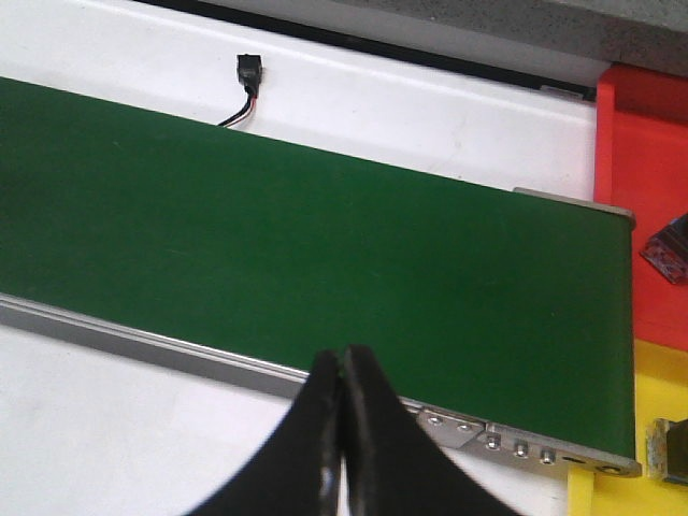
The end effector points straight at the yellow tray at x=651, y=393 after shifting 201mm right and 145mm down.
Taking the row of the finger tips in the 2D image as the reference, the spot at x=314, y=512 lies below it.
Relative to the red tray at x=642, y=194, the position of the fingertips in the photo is lower.
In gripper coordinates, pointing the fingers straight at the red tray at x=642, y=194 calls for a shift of 238mm right and 41mm down.
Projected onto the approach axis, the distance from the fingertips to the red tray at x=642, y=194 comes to 322mm.
